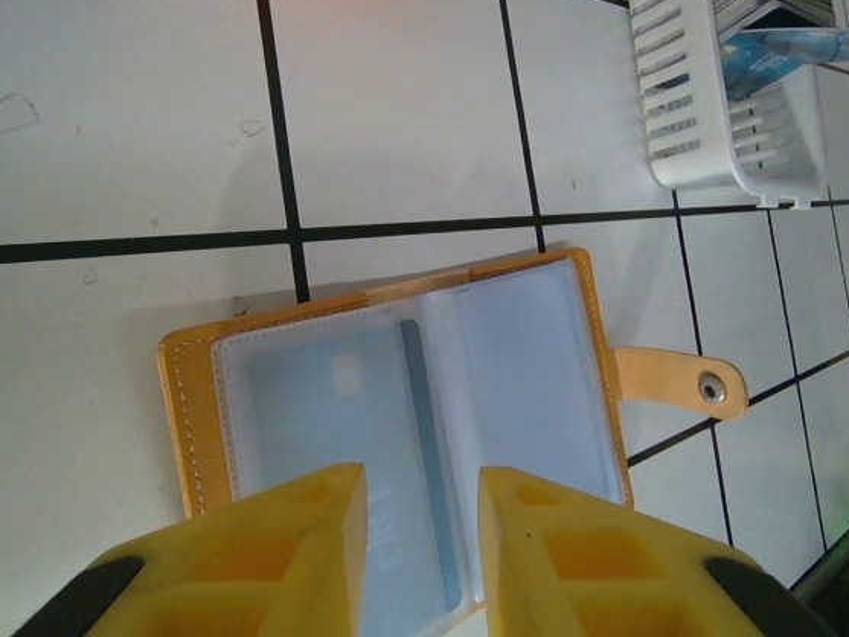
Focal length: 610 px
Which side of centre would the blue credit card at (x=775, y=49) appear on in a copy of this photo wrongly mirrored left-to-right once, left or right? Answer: left
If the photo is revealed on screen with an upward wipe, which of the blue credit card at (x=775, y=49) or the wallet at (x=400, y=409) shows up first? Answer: the wallet
